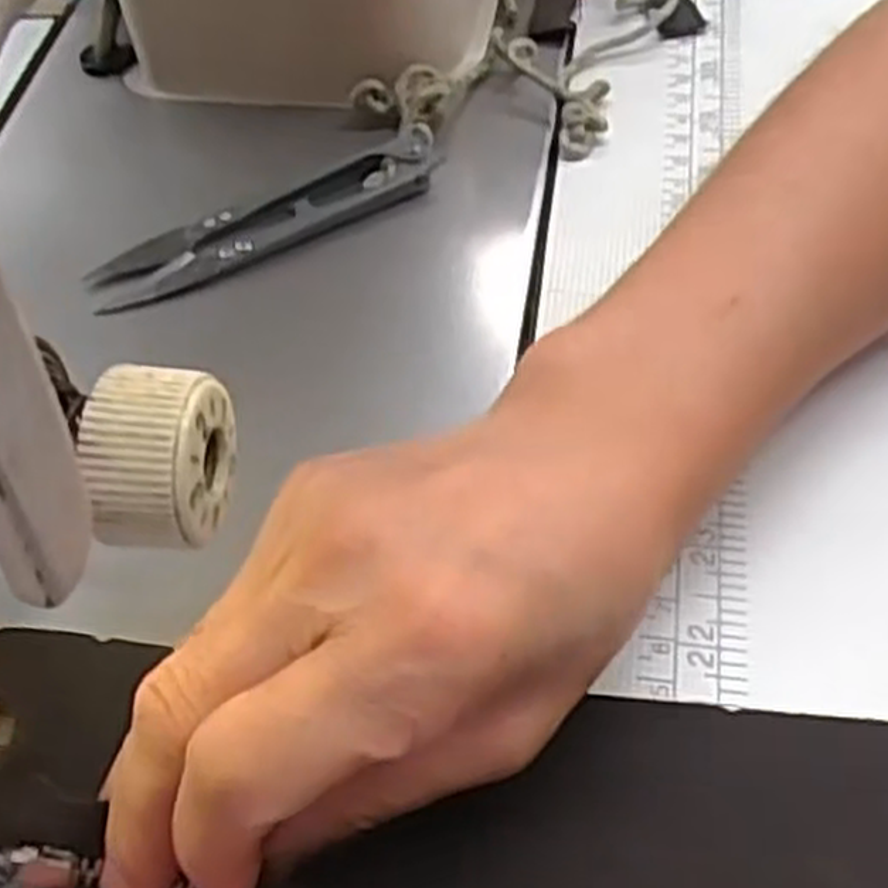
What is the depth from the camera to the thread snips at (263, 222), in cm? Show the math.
Opposite edges: (97, 303), (435, 155)
True size parallel to the image plane ≈ 10.6 cm
Size in the image = √((435 − 97)² + (303 − 155)²) = 369 px
Focal length ≈ 1120 px
Distance from the camera = focal length × true size ÷ size in the image = 1120 × 10.6 ÷ 369 = 32.2 cm
